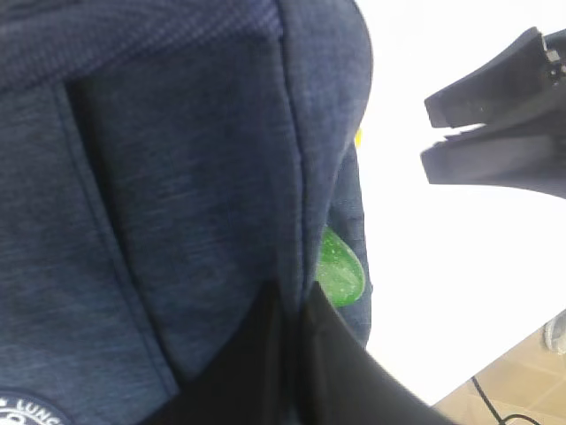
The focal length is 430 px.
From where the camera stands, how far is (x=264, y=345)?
0.08 meters

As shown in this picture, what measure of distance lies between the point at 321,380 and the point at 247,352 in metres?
0.02

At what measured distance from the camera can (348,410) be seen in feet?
0.21

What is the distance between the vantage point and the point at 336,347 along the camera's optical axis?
0.275ft

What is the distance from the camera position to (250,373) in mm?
75

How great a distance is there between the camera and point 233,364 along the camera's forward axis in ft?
0.26

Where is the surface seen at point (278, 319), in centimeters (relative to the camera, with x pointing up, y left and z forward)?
(-2.7, 0.1, 9.6)

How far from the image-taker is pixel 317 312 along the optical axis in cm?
9.7

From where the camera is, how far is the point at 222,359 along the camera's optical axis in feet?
0.26

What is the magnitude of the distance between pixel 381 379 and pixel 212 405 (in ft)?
0.09

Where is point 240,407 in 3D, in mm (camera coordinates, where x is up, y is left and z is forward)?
(-31, 6, 65)

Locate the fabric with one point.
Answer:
(177, 177)

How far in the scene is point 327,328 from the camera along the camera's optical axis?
91 millimetres
